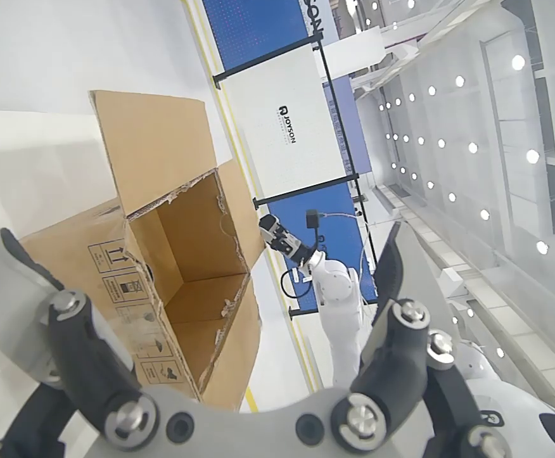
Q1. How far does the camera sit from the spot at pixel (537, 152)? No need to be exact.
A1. It's 4.49 m away.

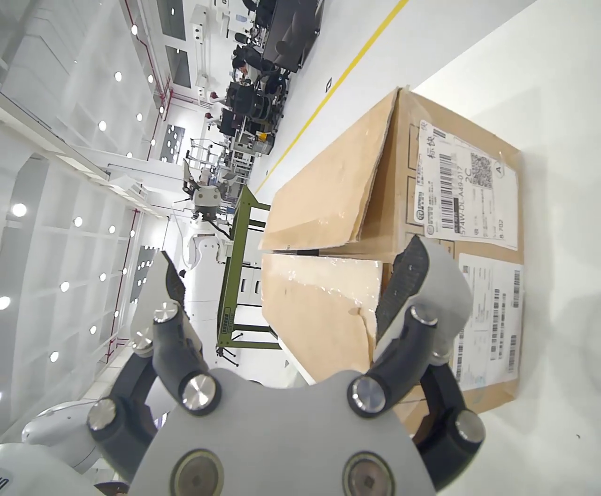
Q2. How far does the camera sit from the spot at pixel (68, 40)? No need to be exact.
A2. It's 3.22 m away.

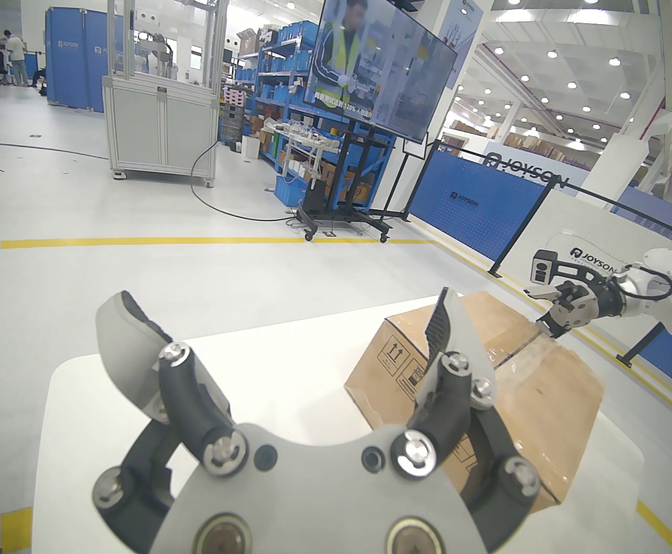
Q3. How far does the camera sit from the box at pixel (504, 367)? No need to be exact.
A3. It's 0.32 m away.

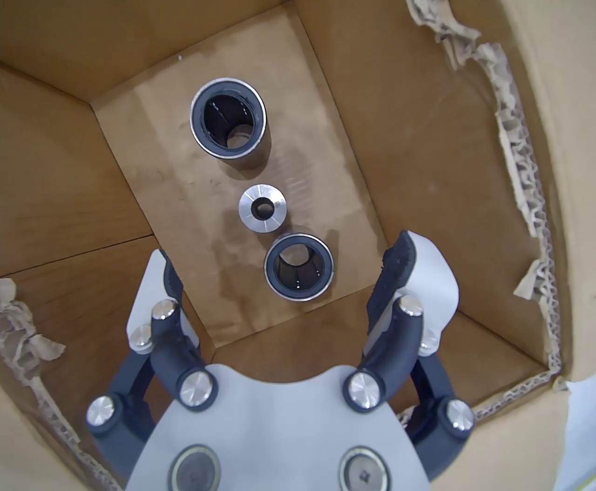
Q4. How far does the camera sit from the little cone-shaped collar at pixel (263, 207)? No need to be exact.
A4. It's 0.18 m away.

